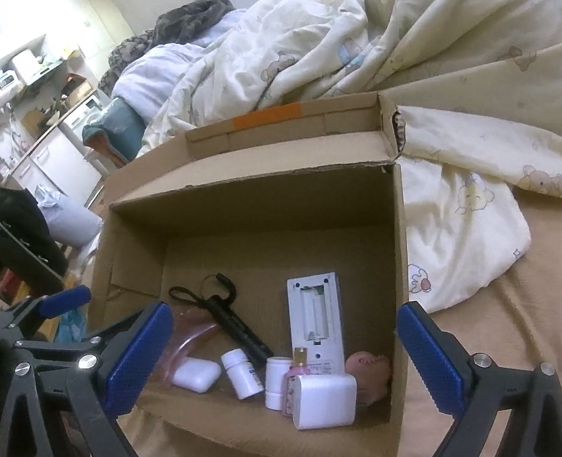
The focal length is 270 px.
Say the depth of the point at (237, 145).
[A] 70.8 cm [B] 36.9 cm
B
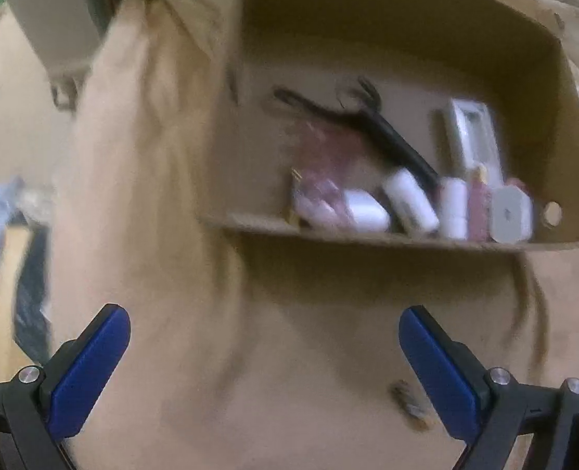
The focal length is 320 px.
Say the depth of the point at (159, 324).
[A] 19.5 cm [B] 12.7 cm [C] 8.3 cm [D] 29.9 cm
A
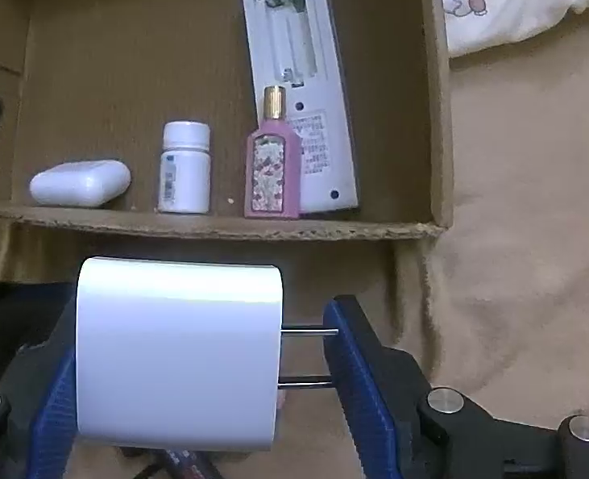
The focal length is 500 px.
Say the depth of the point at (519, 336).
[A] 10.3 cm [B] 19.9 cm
B
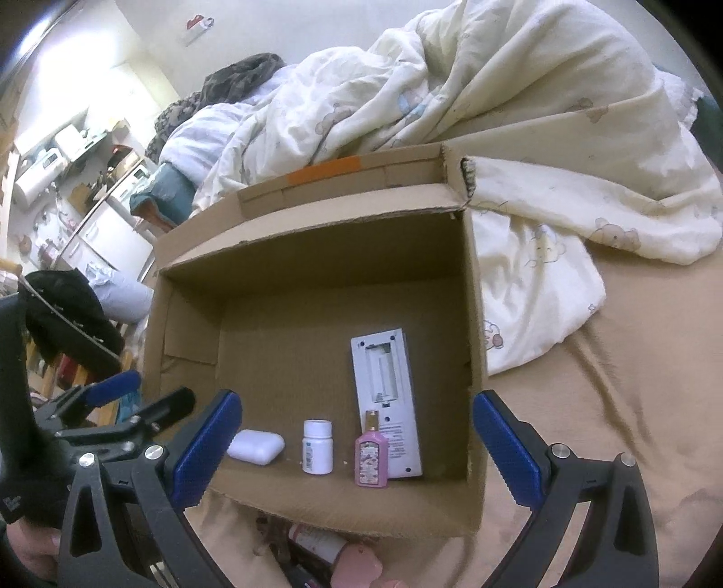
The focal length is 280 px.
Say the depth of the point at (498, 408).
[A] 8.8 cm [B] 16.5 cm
A
